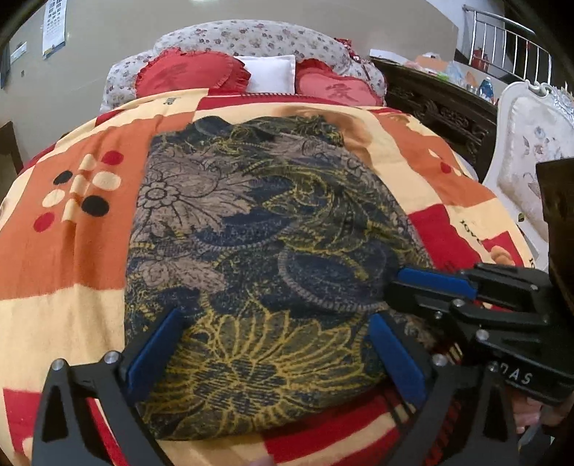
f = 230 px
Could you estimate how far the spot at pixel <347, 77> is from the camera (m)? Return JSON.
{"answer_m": 0.804}
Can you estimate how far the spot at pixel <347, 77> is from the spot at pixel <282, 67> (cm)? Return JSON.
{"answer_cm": 30.9}
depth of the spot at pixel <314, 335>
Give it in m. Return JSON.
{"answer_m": 0.096}
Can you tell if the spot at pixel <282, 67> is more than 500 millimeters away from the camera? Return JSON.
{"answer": true}
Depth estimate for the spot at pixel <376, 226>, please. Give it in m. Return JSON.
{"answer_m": 0.147}
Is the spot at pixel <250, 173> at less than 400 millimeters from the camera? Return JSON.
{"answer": true}
